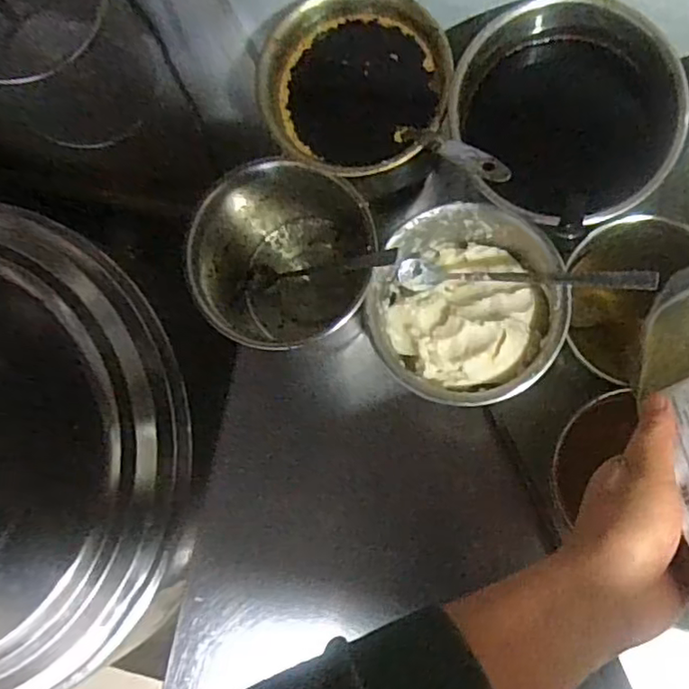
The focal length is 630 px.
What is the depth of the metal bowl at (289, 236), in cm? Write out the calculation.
Endpoints: (185, 247), (379, 247)
Real span ~ 15.5 cm
Span in pixels = 379 - 185 = 194 px
Depth = focal length * real span / span in pixels = 630 * 15.5 / 194 = 50.3 cm
